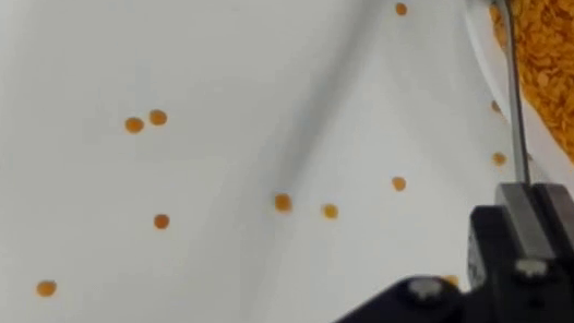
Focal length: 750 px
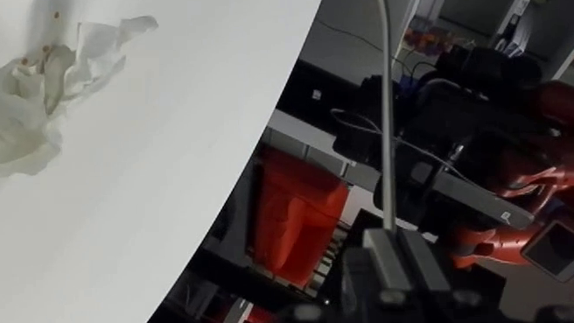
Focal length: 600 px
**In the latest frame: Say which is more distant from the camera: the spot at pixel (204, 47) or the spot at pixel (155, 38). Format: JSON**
{"estimate": "spot at pixel (204, 47)"}

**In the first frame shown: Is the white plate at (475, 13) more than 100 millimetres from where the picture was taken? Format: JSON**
{"estimate": true}

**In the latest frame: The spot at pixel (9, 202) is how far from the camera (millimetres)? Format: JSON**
{"estimate_mm": 422}

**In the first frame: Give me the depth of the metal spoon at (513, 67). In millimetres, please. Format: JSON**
{"estimate_mm": 221}

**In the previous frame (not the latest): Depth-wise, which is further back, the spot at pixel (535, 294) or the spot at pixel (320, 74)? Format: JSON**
{"estimate": "spot at pixel (320, 74)"}

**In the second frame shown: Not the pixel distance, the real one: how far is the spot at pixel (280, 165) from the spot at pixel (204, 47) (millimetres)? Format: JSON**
{"estimate_mm": 3719}

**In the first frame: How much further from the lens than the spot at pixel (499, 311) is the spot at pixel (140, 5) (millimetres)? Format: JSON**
{"estimate_mm": 106}

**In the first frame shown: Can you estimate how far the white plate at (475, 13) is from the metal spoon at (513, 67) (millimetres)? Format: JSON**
{"estimate_mm": 20}

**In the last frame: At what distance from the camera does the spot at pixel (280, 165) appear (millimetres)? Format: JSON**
{"estimate_mm": 4356}

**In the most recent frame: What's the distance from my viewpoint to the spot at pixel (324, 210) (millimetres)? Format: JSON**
{"estimate_mm": 4428}

